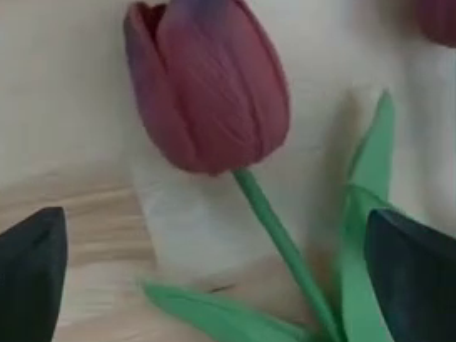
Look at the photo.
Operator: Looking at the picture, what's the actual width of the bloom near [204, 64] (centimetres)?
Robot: Probably around 3.2 centimetres.
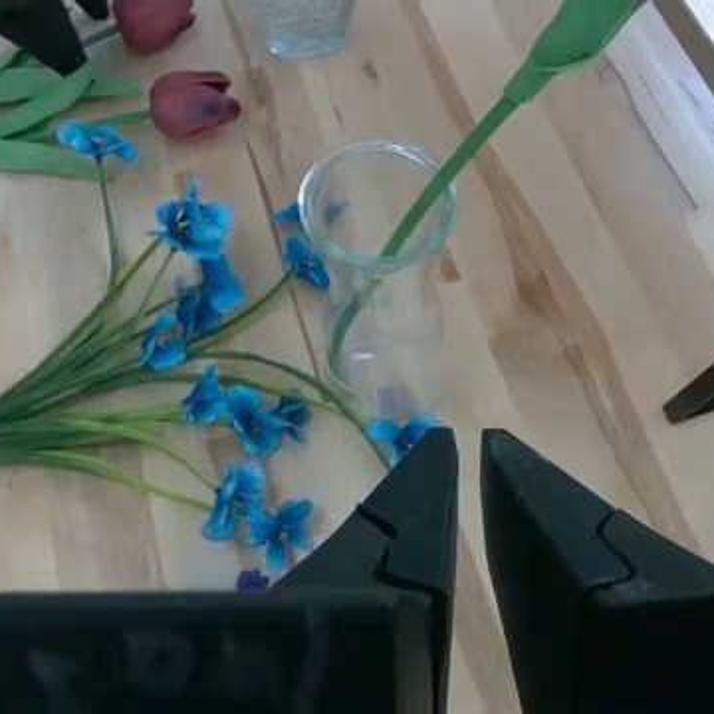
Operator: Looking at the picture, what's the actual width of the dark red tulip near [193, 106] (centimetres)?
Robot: Probably around 4.1 centimetres.
